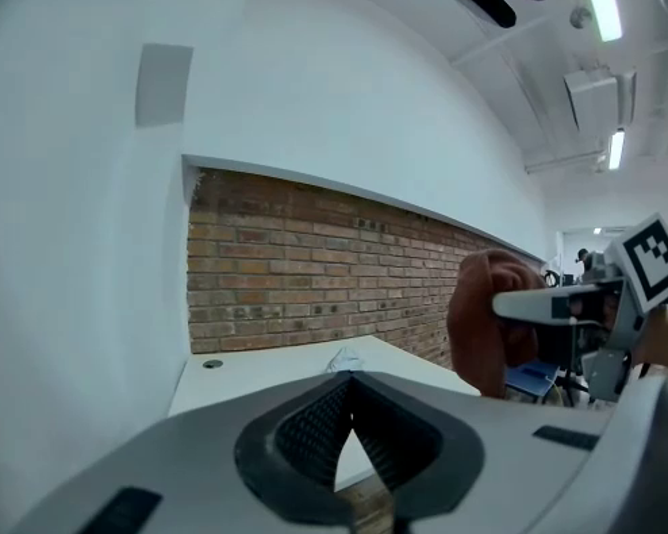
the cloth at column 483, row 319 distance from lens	0.178 m
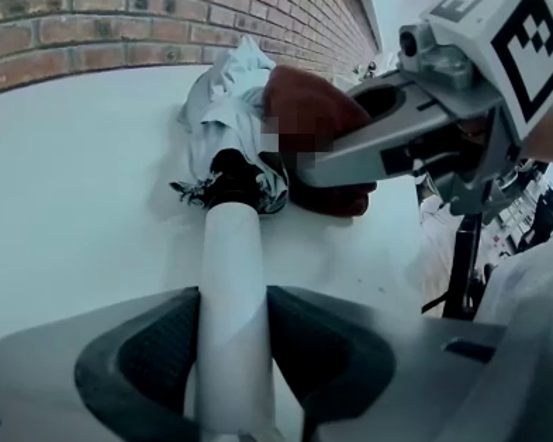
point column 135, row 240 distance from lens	0.125 m
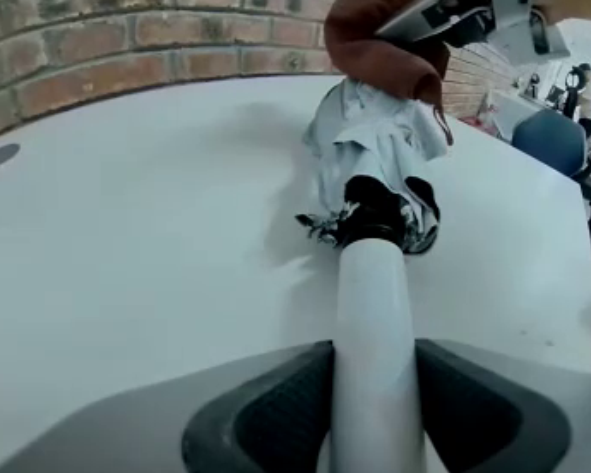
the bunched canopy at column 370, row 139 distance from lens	0.141 m
